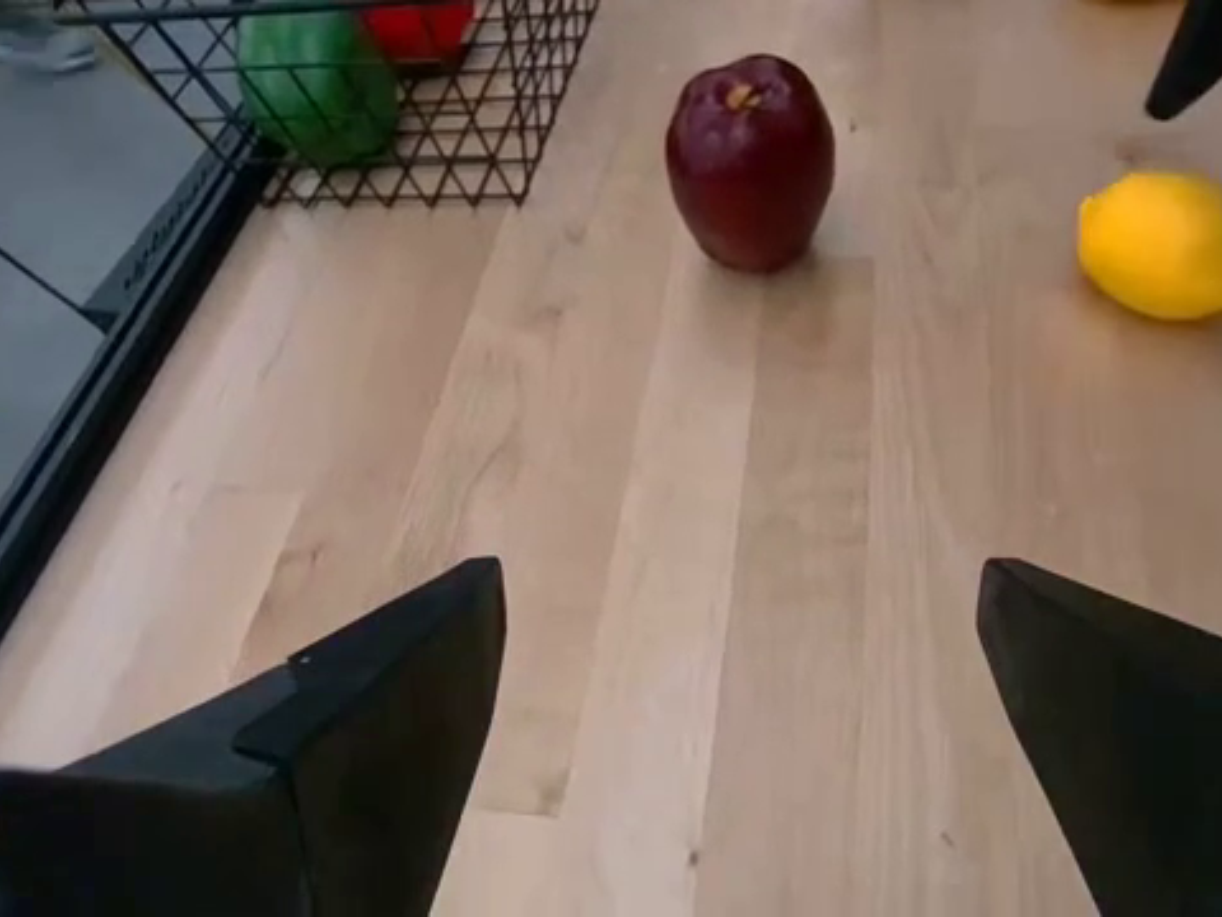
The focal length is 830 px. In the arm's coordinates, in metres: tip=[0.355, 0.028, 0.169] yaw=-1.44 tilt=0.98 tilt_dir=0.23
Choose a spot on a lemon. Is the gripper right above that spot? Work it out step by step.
Lemon: at (1169, 255)
Going straight down, the gripper lands at: (792, 862)
Gap right in the picture ≈ 0.156 m
Gap up in the picture ≈ 0.191 m
Picture right, in the arm's axes = (cos(yaw), sin(yaw)) = (cos(-1.44), sin(-1.44)) = (0.130, -0.991)
Picture up, in the arm's axes = (-sin(yaw), cos(yaw)) = (0.991, 0.130)
Move = gap right × picture right + gap up × picture up = 0.156 × (0.130, -0.991) + 0.191 × (0.991, 0.130) = (0.210, -0.130) m
New position = tip + move = (0.355, 0.028) + (0.210, -0.130) = (0.565, -0.102) m
Length of the move = √(0.210² + (-0.130)²) = 0.247 m
Lined up (within 0.02 m)? 0.247 ≥ 0.02, so no
